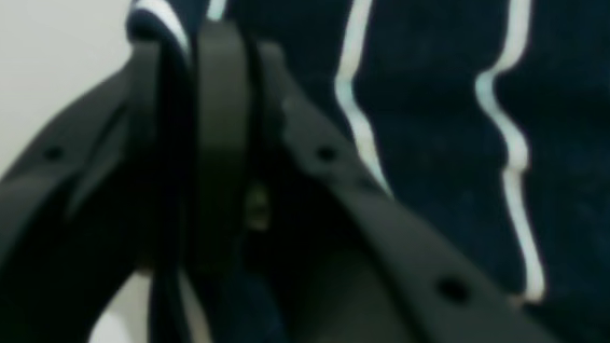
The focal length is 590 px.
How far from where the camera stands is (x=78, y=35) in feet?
0.471

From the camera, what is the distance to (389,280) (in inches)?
2.71

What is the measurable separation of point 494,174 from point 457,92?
0.072 ft

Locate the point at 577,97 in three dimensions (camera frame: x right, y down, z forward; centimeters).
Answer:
(6.1, -1.8, 14.7)

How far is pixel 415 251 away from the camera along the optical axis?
73 millimetres

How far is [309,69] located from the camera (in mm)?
135

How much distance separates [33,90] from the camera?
145 mm

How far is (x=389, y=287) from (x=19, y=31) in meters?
0.122

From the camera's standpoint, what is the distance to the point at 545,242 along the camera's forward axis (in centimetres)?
15.5

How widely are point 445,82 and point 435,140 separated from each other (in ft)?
0.046

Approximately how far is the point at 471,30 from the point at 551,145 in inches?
1.35

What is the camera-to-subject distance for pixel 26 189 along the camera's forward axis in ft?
0.237

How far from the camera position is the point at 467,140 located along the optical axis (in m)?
0.146

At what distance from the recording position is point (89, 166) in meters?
0.081

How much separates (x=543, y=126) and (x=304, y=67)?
58mm

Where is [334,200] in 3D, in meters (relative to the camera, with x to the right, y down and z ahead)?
(0.003, 0.004, 0.080)

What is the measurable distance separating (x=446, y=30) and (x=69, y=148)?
3.52 inches

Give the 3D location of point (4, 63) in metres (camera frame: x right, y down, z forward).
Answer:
(-0.080, -0.028, 0.143)
